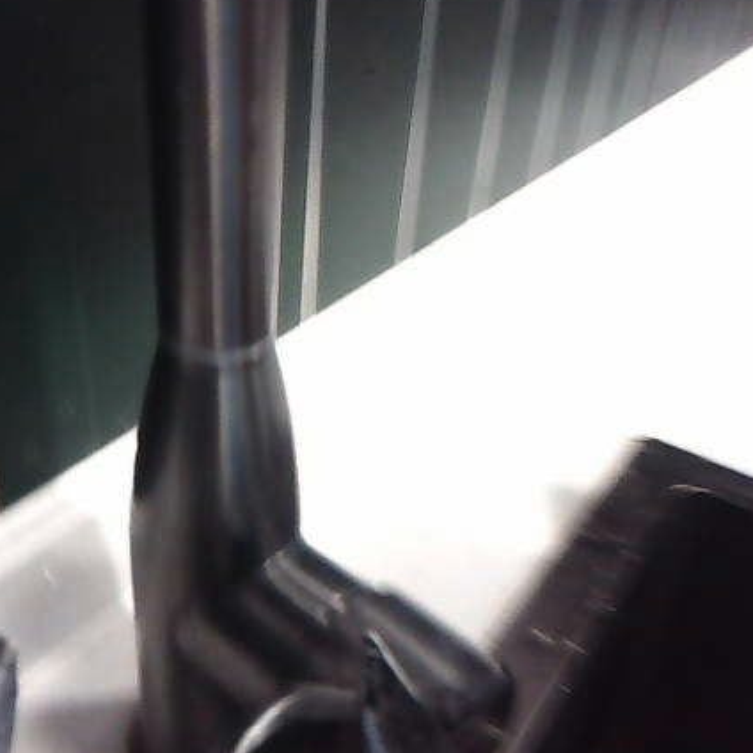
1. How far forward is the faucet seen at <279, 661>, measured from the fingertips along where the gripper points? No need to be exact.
For the fingertips to be even with the faucet seen at <279, 661>, the arm must advance 5 centimetres.
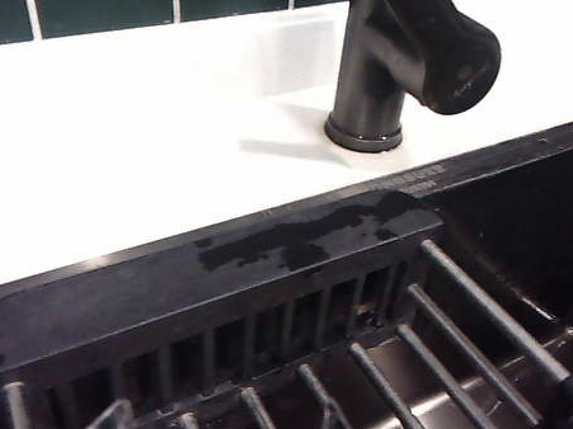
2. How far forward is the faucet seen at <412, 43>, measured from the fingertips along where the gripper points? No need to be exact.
For the fingertips to be even with the faucet seen at <412, 43>, the arm must advance 19 centimetres.
